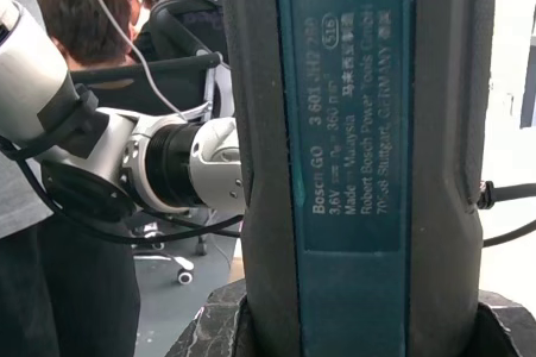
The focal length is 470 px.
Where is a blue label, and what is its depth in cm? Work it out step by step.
Location: (344, 7)
Edge pixels: (292, 172), (408, 172)
Span in the image = 408 - 292 = 116 px
Actual span: about 1.5 cm
Distance = focal length * actual span / span in the image = 470 * 1.5 / 116 = 6.1 cm
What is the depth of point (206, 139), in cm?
28.4
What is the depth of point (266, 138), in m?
0.063
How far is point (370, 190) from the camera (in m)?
0.061
